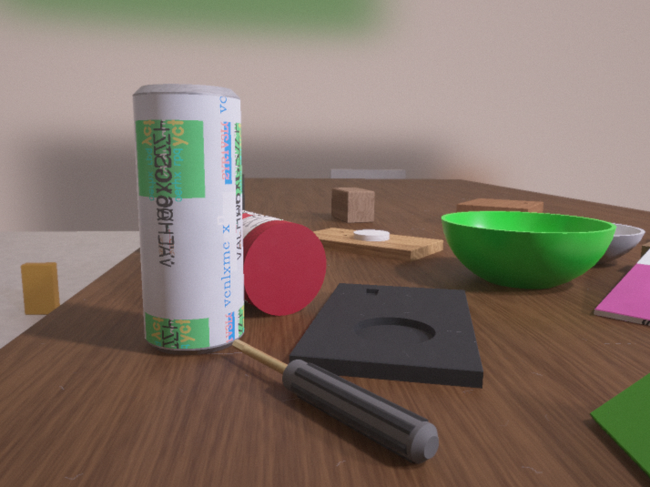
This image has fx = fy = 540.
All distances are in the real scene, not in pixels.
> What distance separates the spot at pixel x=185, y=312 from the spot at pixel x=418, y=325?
13.0 centimetres
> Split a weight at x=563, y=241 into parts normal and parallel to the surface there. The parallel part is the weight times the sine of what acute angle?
79°
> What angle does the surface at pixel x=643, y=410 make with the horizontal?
39°
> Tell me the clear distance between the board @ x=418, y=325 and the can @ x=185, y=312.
3.5 centimetres
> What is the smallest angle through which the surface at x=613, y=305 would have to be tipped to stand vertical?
80°
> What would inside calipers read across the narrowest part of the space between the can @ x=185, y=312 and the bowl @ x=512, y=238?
18.2 centimetres
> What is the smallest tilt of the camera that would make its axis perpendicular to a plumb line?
10°
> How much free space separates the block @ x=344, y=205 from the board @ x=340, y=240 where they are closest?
12.0 centimetres
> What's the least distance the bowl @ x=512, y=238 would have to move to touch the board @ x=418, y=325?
3.7 centimetres
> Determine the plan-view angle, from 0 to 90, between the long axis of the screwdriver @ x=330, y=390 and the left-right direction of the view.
50°
